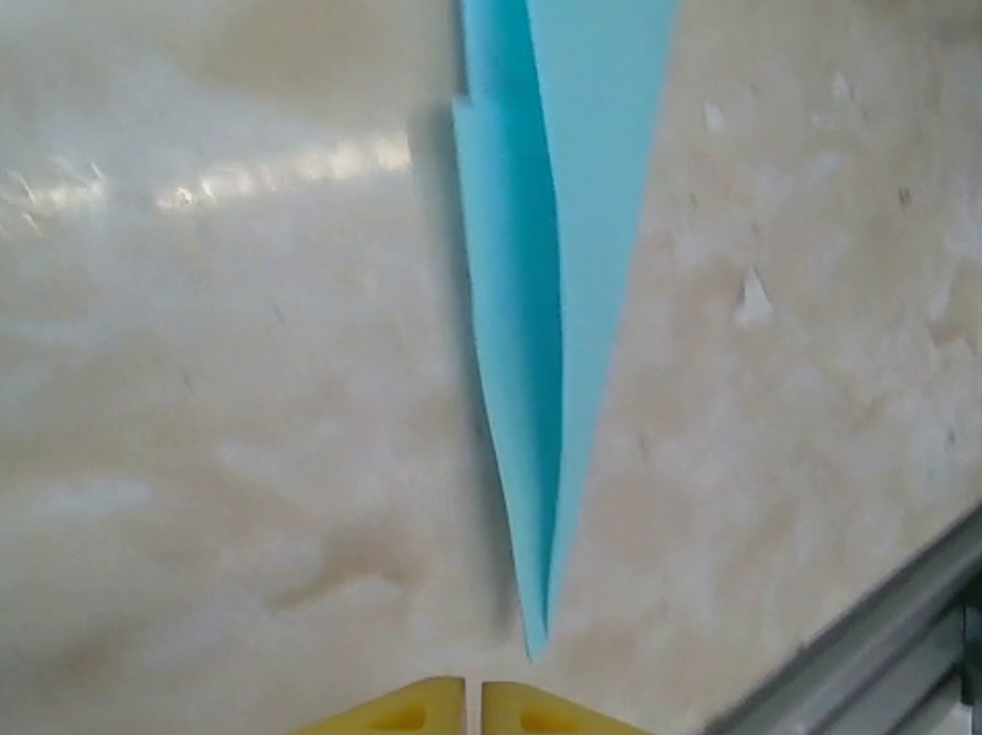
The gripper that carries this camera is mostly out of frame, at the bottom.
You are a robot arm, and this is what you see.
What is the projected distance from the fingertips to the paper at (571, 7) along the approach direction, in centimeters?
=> 8.5 centimeters
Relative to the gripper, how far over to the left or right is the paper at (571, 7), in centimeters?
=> right 1.6 centimeters
